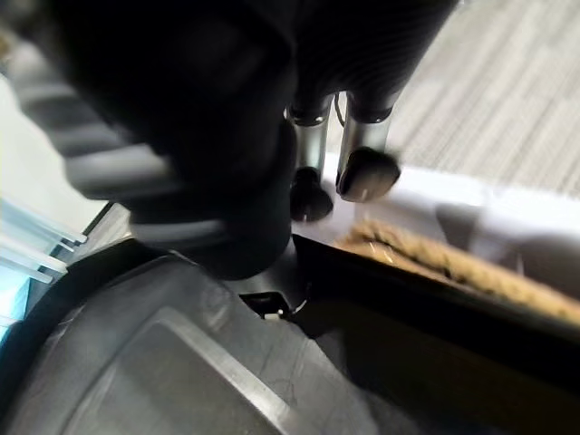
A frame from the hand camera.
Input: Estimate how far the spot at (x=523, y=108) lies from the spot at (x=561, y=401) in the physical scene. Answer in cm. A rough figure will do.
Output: 82 cm
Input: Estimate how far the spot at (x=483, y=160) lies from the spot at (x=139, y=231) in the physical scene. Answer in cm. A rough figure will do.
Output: 78 cm
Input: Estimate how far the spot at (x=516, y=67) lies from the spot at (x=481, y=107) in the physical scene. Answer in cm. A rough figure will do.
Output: 15 cm
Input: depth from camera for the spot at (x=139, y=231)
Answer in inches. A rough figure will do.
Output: 3 in
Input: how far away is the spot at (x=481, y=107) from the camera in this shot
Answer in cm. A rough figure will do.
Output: 73 cm
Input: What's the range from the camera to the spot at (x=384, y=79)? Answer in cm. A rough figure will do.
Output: 9 cm
